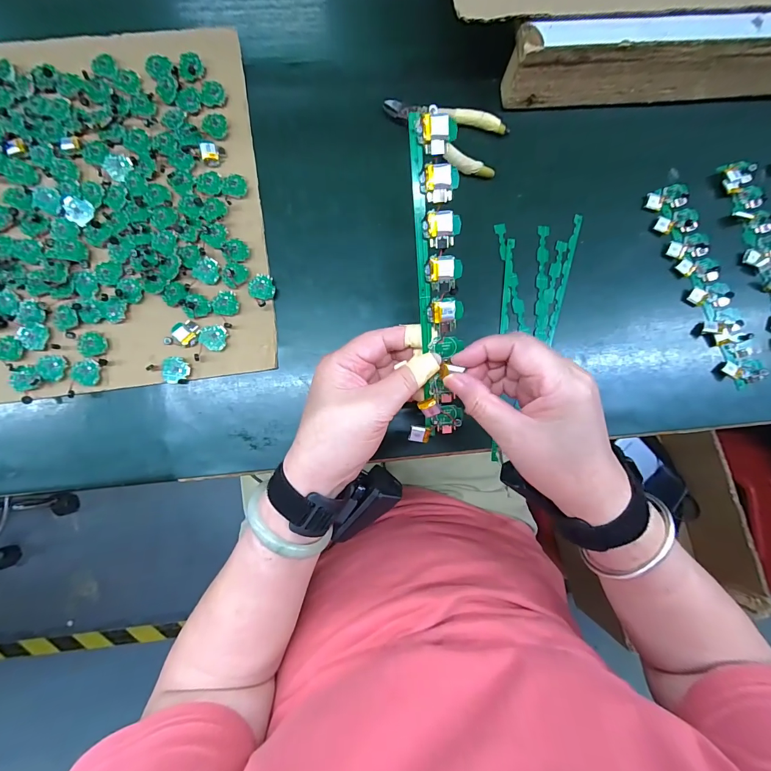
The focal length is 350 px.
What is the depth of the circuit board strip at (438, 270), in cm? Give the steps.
Opposite edges: (432, 107), (444, 434)
Actual span ≈ 23.2 cm
Span in the image = √((444 - 432)² + (434 - 107)²) = 327 px
Distance from the camera = focal length · actual span / span in the image = 350 · 23.2 / 327 = 24.8 cm
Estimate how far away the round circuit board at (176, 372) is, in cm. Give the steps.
Opposite edges: (160, 369), (191, 369)
Actual span ≈ 2.8 cm
Span in the image = 191 - 160 = 31 px
Distance from the camera = focal length · actual span / span in the image = 350 · 2.8 / 31 = 31.6 cm
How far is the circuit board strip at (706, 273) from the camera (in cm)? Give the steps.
Opposite edges: (661, 188), (747, 384)
Actual span ≈ 22.1 cm
Span in the image = √((747 - 661)² + (384 - 188)²) = 214 px
Distance from the camera = focal length · actual span / span in the image = 350 · 22.1 / 214 = 36.1 cm
